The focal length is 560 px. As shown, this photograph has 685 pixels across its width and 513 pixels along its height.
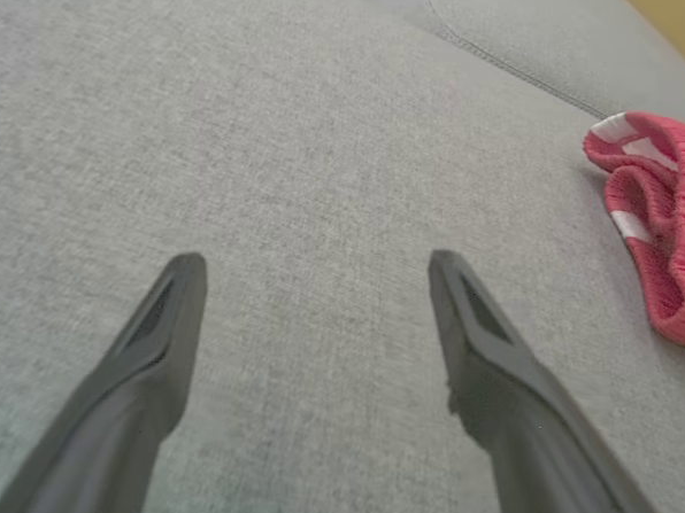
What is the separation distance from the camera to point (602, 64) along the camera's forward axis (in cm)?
62.8

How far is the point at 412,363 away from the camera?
0.514 ft

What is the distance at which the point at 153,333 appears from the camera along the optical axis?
84 millimetres

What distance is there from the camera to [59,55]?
0.173 m

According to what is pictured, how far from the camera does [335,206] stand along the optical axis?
0.602 ft

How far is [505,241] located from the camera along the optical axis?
0.696ft

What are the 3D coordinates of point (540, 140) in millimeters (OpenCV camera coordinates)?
(103, -61, 295)

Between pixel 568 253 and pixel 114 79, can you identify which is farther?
pixel 568 253

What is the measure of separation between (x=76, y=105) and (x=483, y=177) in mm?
159

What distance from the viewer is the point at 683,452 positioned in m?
0.182

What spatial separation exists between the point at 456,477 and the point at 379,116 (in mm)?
147

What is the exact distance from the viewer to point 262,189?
0.571 ft

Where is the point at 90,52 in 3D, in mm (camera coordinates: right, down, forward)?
(-85, -69, 181)

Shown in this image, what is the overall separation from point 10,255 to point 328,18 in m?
0.220

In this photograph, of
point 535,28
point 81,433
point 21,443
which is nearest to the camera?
point 81,433

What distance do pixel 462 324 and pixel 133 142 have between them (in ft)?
0.388

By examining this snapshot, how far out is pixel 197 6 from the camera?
23.5 centimetres

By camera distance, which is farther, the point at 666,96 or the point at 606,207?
the point at 666,96

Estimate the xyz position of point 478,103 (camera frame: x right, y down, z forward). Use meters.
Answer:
(0.072, -0.081, 0.298)

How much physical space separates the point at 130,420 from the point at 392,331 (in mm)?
97

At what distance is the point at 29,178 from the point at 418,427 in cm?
11.8

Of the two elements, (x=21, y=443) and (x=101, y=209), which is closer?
(x=21, y=443)

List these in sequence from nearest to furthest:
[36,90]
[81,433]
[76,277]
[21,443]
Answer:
[81,433]
[21,443]
[76,277]
[36,90]
